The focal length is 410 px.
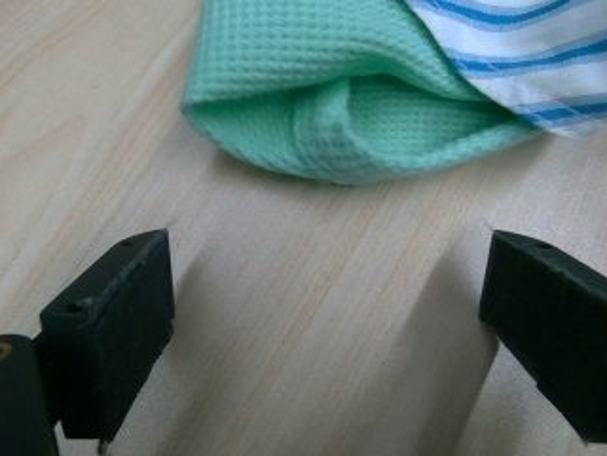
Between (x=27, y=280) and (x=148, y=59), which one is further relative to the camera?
(x=148, y=59)

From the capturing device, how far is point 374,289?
0.353 feet

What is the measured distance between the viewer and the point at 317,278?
108 millimetres

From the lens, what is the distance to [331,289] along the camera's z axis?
10.8cm

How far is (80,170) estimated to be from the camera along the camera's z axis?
0.117 meters

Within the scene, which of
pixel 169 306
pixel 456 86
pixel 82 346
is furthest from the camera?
pixel 456 86

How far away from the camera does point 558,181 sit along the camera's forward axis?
0.384 feet

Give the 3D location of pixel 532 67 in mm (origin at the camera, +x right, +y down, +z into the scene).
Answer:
(60, -42, 110)

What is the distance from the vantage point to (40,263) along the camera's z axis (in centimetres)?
10.9

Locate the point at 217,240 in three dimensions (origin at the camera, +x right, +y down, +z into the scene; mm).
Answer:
(-23, 3, 111)

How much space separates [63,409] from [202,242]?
0.055 m

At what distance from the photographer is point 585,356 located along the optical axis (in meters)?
0.066

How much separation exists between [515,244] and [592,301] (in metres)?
0.019

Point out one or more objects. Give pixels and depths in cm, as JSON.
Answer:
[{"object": "striped cloth", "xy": [573, 48], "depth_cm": 11.1}, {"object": "green cloth", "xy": [336, 94], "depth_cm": 10.4}]

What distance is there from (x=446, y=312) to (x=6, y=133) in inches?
5.35

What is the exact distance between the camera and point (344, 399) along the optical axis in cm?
10.0

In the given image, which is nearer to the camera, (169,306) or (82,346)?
(82,346)

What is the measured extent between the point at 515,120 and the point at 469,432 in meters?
0.082
